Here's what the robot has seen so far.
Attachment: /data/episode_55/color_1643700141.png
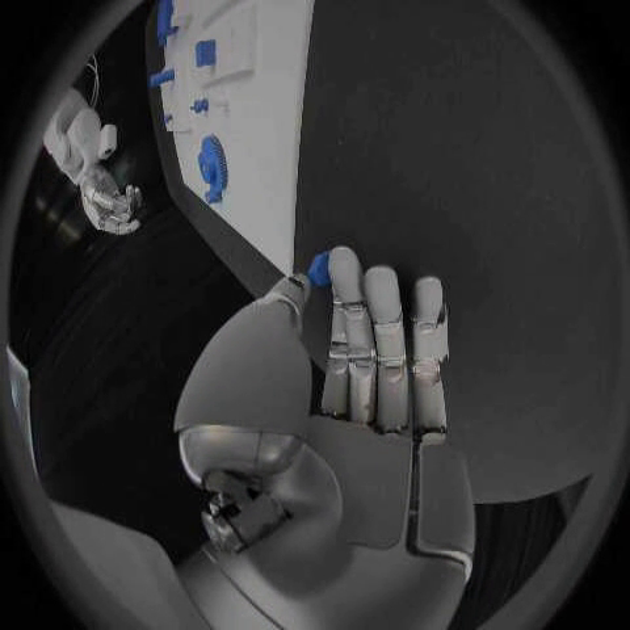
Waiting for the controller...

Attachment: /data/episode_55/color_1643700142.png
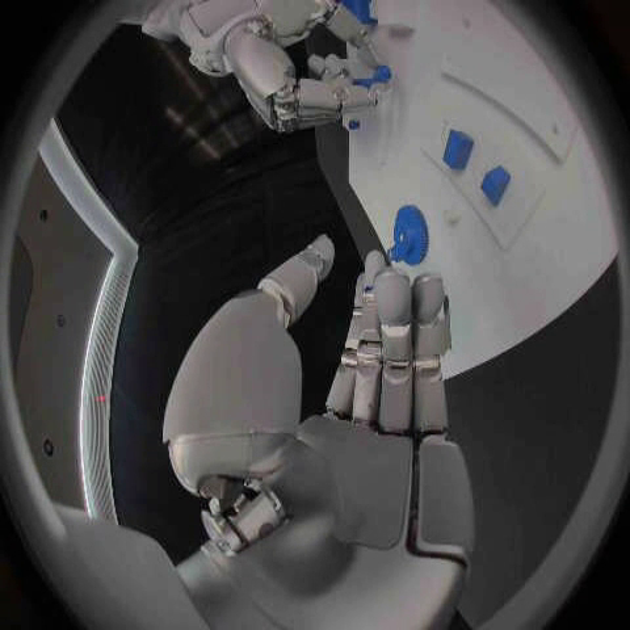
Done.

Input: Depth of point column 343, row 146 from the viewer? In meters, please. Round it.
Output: 0.34
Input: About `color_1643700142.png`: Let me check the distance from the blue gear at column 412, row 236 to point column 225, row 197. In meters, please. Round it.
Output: 1.49
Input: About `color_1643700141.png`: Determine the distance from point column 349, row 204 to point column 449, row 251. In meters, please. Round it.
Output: 0.07
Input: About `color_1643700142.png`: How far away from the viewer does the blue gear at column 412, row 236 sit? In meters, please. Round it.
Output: 0.18
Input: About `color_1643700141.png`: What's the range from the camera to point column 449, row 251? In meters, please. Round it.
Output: 0.09
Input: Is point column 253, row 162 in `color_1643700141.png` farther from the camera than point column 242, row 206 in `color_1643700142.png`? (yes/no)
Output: No
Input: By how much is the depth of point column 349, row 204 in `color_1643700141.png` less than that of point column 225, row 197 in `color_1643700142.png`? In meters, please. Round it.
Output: 1.07
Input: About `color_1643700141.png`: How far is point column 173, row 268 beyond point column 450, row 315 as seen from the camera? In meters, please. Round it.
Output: 0.63
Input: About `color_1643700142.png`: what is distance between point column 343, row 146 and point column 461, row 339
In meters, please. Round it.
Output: 0.40
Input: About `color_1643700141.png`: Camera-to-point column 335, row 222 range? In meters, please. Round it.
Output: 0.13
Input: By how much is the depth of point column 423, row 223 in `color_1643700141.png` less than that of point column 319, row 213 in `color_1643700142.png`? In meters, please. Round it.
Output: 0.88
